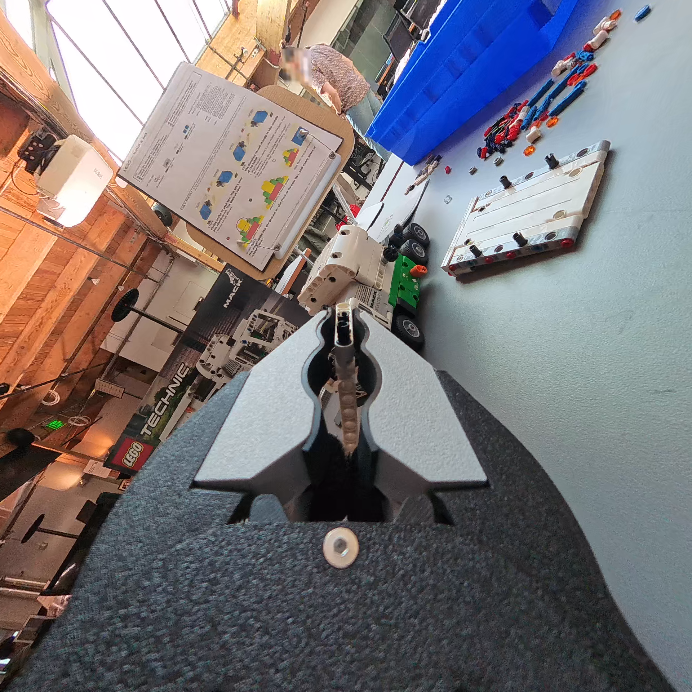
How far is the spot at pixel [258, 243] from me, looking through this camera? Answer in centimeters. It's 56.0 cm away.
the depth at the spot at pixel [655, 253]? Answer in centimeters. Around 12.7 cm.
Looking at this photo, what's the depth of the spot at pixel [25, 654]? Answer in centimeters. Approximately 301.2 cm.
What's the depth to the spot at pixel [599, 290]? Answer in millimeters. Looks like 140 mm.
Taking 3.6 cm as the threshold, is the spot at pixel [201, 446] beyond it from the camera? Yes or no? yes
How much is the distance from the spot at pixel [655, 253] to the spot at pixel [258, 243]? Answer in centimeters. I'd say 55.3 cm.
